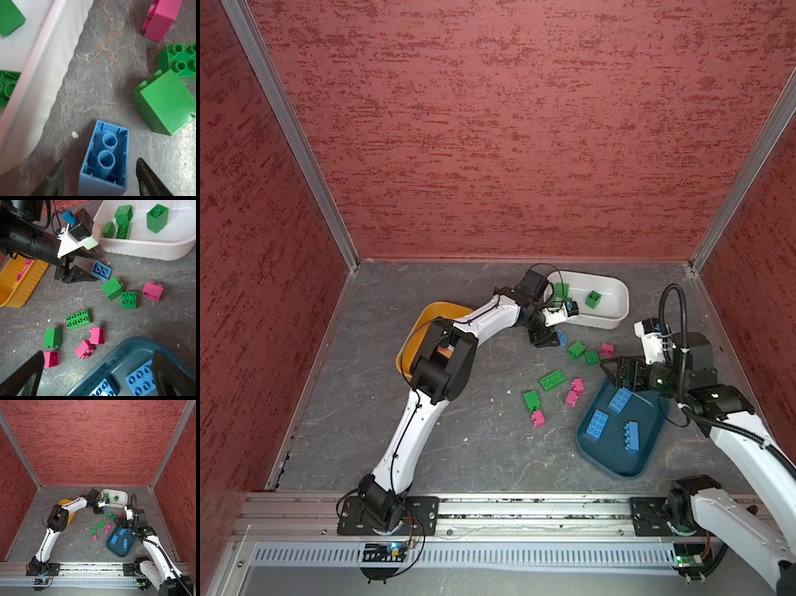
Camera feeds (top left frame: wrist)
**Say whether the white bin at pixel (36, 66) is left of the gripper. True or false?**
true

